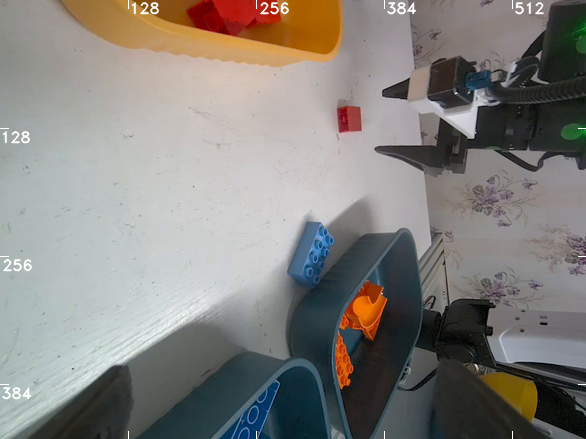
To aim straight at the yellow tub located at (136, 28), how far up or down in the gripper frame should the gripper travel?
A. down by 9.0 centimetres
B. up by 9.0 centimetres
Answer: B
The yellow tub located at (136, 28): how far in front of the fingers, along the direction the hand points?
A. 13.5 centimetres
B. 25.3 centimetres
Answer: A
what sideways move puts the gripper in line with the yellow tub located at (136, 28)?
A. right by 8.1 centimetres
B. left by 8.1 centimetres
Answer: B
